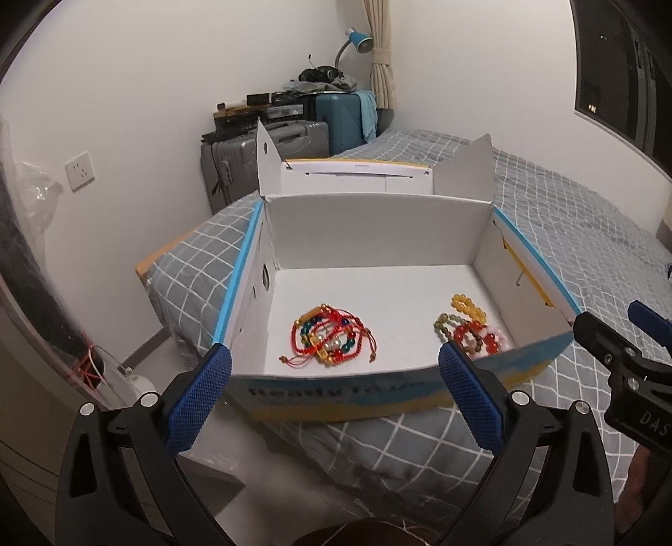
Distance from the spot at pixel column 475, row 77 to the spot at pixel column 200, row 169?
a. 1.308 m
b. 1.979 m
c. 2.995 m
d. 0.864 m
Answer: a
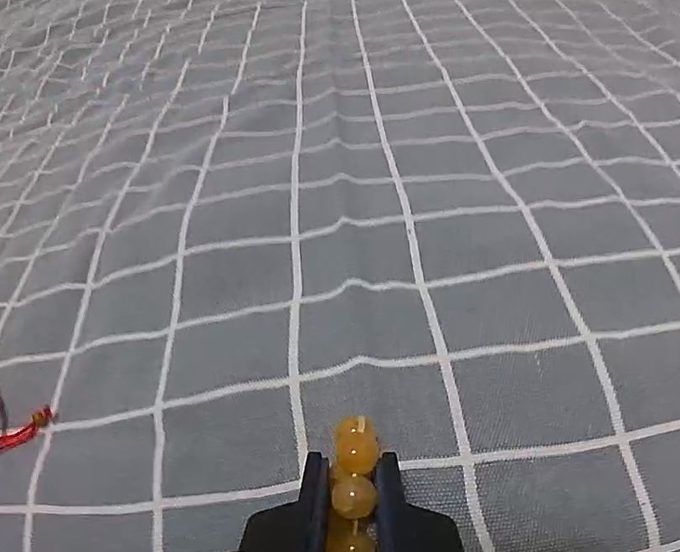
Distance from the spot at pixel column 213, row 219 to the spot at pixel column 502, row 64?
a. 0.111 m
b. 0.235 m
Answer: b
